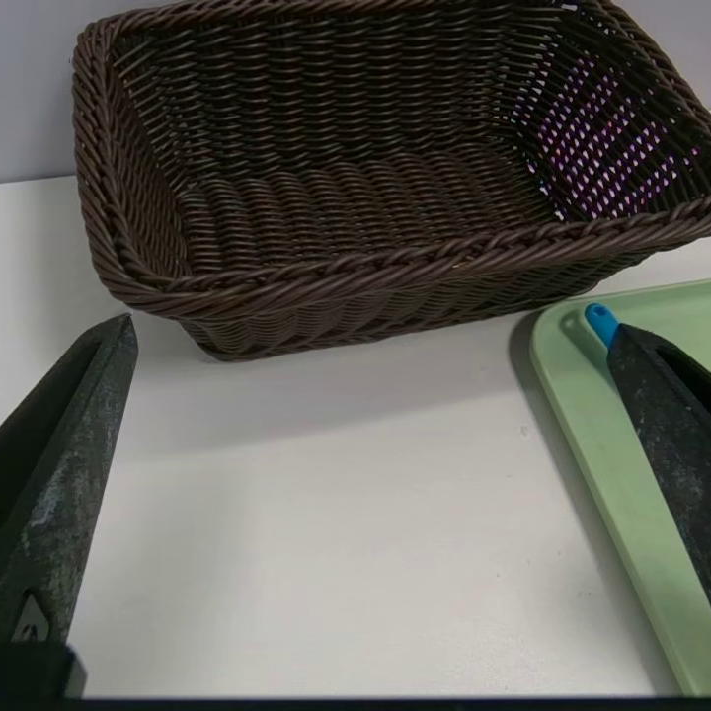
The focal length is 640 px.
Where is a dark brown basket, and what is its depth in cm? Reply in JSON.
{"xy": [377, 169], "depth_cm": 41.4}
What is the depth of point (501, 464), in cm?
31.5
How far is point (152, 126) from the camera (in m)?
0.365
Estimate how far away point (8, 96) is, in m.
0.367
